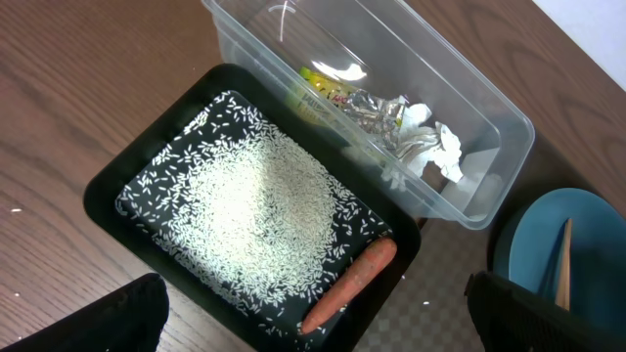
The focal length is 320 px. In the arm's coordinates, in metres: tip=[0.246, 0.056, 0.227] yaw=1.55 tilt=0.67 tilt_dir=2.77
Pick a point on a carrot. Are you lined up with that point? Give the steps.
Carrot: at (375, 258)
Going straight down, the gripper lands at: (251, 247)
Error right in the image: about 0.121 m
Error up in the image: about -0.010 m
Image right, in the arm's axes = (cos(yaw), sin(yaw)) = (cos(1.55), sin(1.55)) = (0.021, 1.000)
Image up, in the arm's axes = (-sin(yaw), cos(yaw)) = (-1.000, 0.021)
Move = error right * image right + error up * image up = 0.121 * (0.021, 1.000) + (-0.010) * (-1.000, 0.021) = (0.013, 0.121) m
Target = tip + move = (0.246, 0.056) + (0.013, 0.121) = (0.259, 0.177) m
Distance to move = sqrt(0.013^2 + 0.121^2) = 0.122 m
Lined up (within 0.02 m)? 0.122 >= 0.02, so no
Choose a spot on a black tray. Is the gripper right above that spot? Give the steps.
Black tray: at (227, 78)
Going straight down, the gripper lands at: (251, 247)
Error right in the image: about -0.033 m
Error up in the image: about 0.168 m
Image right, in the arm's axes = (cos(yaw), sin(yaw)) = (cos(1.55), sin(1.55)) = (0.021, 1.000)
Image up, in the arm's axes = (-sin(yaw), cos(yaw)) = (-1.000, 0.021)
Move = error right * image right + error up * image up = -0.033 * (0.021, 1.000) + 0.168 * (-1.000, 0.021) = (-0.169, -0.029) m
Target = tip + move = (0.246, 0.056) + (-0.169, -0.029) = (0.077, 0.027) m
Distance to move = sqrt((-0.169)^2 + (-0.029)^2) = 0.171 m
Lined up (within 0.02 m)? 0.171 >= 0.02, so no
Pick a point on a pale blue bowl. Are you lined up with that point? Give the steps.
Pale blue bowl: at (526, 255)
Going straight down, the gripper lands at: (251, 247)
Error right in the image: about 0.337 m
Error up in the image: about -0.012 m
Image right, in the arm's axes = (cos(yaw), sin(yaw)) = (cos(1.55), sin(1.55)) = (0.021, 1.000)
Image up, in the arm's axes = (-sin(yaw), cos(yaw)) = (-1.000, 0.021)
Move = error right * image right + error up * image up = 0.337 * (0.021, 1.000) + (-0.012) * (-1.000, 0.021) = (0.019, 0.337) m
Target = tip + move = (0.246, 0.056) + (0.019, 0.337) = (0.265, 0.393) m
Distance to move = sqrt(0.019^2 + 0.337^2) = 0.338 m
Lined up (within 0.02 m)? 0.338 >= 0.02, so no
